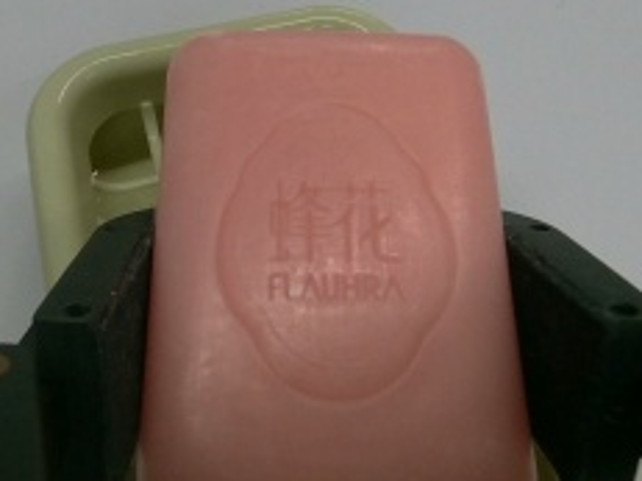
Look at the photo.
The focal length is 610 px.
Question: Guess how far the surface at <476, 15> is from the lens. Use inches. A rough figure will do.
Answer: 7 in from the camera.

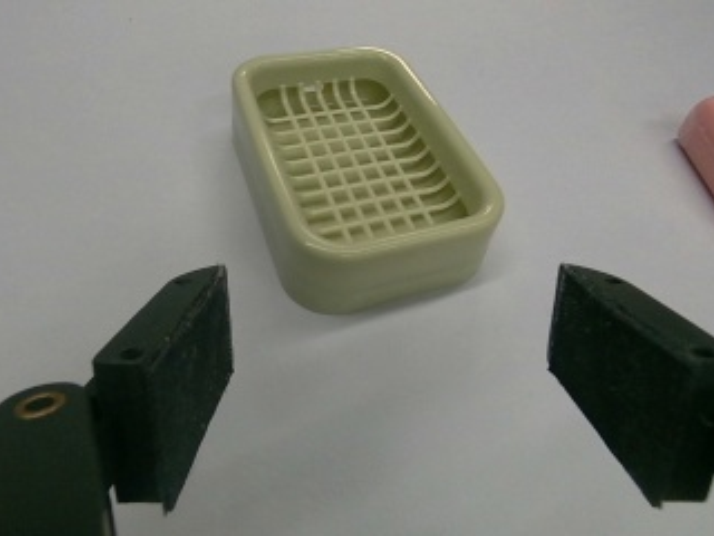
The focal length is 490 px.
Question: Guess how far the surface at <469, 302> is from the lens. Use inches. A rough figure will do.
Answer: 8 in from the camera.

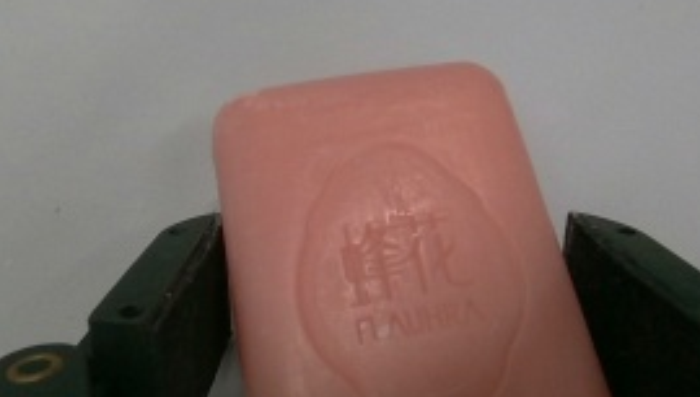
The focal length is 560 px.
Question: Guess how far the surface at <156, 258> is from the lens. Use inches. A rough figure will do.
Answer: 3 in from the camera.

